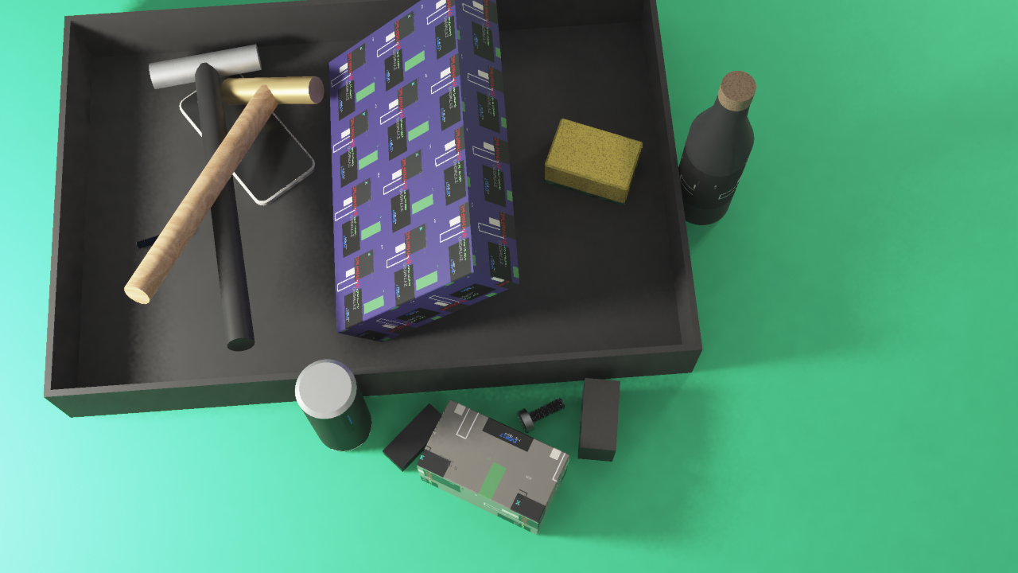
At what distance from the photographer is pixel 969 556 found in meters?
1.160

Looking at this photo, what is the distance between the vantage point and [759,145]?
51.46 inches

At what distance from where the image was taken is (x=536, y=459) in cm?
112.4

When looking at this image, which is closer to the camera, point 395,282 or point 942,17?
point 395,282

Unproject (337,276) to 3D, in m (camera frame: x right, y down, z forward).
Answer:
(-0.165, -0.010, 1.210)

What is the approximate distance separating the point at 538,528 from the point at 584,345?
18.7 cm

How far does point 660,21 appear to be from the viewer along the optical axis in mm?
1359

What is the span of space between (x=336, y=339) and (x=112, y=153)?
0.315m

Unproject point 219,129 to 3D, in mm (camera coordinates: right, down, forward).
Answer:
(-286, -156, 1247)

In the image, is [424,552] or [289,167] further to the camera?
[289,167]

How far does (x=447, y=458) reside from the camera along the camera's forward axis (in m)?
1.124

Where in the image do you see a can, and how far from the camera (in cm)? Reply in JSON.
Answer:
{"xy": [334, 405], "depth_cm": 107.4}

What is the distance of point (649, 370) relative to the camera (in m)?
1.204

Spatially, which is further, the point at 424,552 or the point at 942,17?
the point at 942,17

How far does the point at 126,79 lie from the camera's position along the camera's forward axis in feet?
4.371

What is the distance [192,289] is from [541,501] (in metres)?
0.414

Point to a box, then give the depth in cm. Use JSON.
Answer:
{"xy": [493, 466], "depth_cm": 112.2}

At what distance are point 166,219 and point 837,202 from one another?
682 mm

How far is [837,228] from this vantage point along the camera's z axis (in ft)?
4.181
